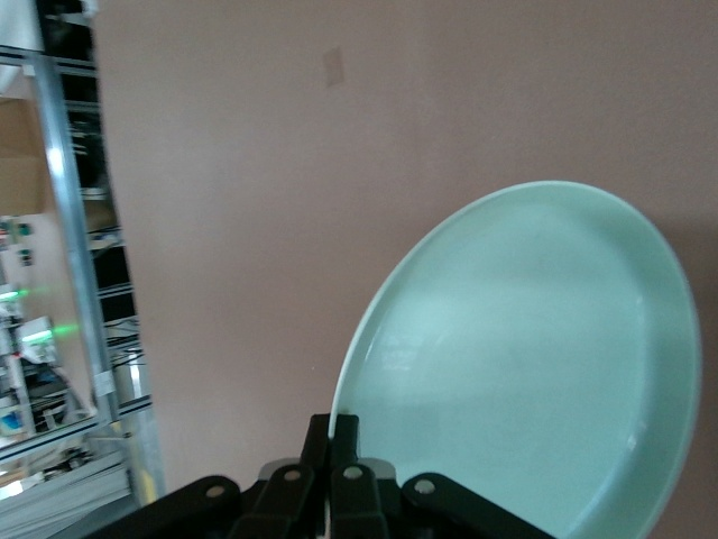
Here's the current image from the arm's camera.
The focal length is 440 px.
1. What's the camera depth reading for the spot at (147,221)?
763 millimetres.
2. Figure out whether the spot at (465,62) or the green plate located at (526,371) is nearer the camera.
The green plate located at (526,371).
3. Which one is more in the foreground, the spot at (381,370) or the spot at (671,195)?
The spot at (381,370).
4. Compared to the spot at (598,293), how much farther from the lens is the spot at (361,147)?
173 millimetres.
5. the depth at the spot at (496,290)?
172 millimetres.
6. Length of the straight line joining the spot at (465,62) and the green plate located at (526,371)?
206 millimetres.
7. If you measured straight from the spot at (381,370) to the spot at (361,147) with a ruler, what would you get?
251 millimetres.
